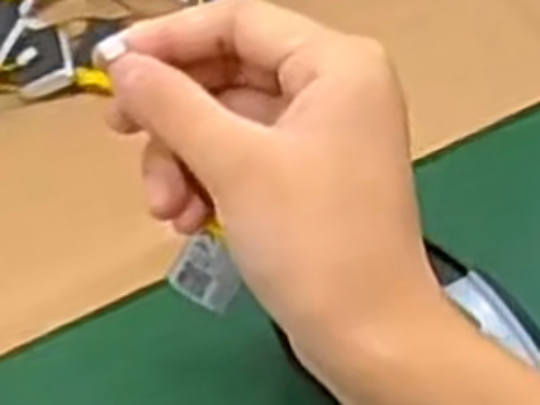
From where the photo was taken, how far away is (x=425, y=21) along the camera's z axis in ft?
1.81

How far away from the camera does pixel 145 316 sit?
17.75 inches

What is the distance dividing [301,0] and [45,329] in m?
0.18

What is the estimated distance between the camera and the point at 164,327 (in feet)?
1.47

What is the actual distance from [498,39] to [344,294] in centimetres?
23.0

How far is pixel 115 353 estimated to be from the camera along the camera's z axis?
0.45 m

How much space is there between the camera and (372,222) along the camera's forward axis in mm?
347

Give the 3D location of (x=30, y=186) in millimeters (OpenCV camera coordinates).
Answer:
(-82, -6, 495)

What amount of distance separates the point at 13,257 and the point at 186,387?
3.04 inches

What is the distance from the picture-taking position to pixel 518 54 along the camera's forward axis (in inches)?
21.13

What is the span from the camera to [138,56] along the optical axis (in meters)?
0.39

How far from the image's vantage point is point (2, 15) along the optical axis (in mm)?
533

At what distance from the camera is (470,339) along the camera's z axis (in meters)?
0.34

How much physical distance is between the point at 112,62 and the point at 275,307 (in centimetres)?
8.5

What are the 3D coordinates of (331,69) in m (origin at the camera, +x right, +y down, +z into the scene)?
(0.016, -0.035, 0.360)

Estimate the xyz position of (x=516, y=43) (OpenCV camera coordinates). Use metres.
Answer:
(0.099, -0.064, 0.542)
